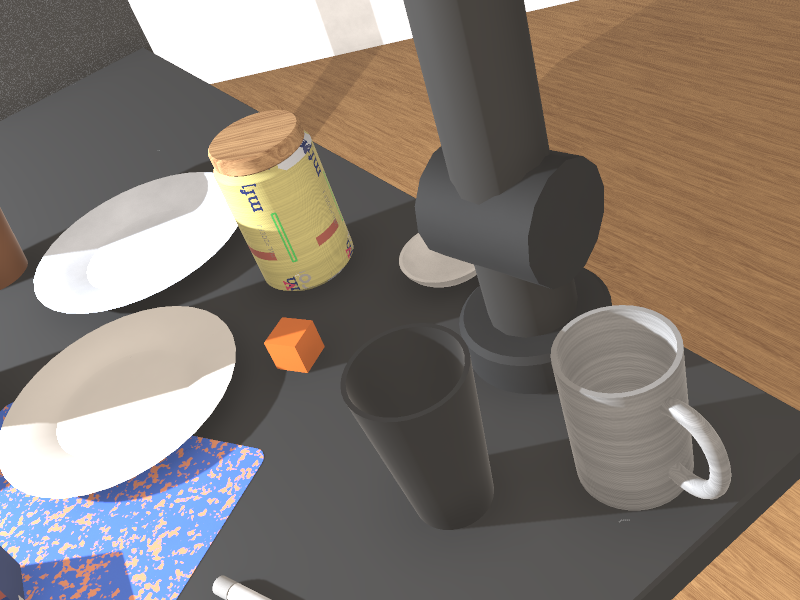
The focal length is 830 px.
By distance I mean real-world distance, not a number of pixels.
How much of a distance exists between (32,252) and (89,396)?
0.302 meters

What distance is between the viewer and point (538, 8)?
122.17 inches

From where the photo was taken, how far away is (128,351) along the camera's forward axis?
0.709 m

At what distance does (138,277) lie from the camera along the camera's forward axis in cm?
79.8

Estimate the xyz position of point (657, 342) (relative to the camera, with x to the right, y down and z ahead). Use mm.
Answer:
(141, 23, 455)

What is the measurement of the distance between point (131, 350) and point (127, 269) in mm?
135

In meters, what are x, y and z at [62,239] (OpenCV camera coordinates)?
(-0.354, -0.064, 0.872)

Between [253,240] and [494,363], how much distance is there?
24.7 centimetres

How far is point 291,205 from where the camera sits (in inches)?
25.81

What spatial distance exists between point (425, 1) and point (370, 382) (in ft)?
0.675

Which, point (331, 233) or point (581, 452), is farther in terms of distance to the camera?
point (331, 233)

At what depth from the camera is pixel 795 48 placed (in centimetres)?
240.0

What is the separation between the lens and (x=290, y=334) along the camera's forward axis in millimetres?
627

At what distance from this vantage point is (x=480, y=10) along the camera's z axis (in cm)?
40.8

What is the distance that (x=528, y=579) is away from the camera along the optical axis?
454 millimetres

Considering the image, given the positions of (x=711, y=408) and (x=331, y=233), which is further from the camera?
(x=331, y=233)

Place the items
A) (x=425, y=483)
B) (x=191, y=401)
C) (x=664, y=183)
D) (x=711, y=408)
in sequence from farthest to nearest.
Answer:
(x=664, y=183), (x=191, y=401), (x=711, y=408), (x=425, y=483)
